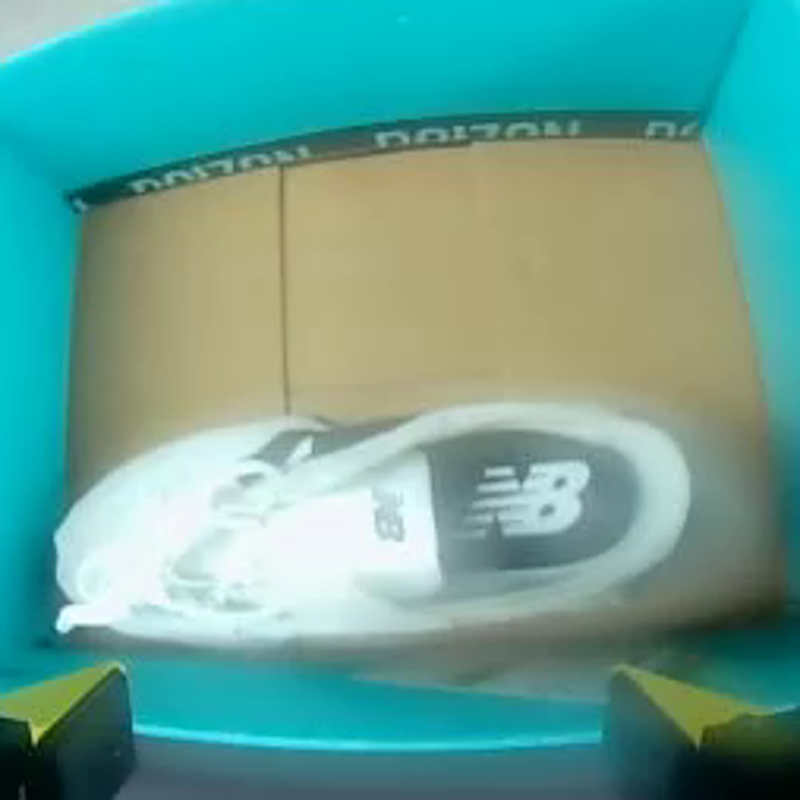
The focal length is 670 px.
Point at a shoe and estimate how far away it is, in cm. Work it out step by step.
Location: (281, 530)
Endpoints: (365, 426), (380, 633)
Size in pixels = sqrt((380 - 365)^2 + (633 - 426)^2) = 208 px
Physical size ≈ 7.7 cm
Depth = focal length * physical size / size in pixels = 670 * 7.7 / 208 = 24.8 cm
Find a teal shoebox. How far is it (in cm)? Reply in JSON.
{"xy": [694, 33], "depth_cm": 24.7}
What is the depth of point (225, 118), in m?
0.320
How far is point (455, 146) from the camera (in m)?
0.352
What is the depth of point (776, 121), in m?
0.235
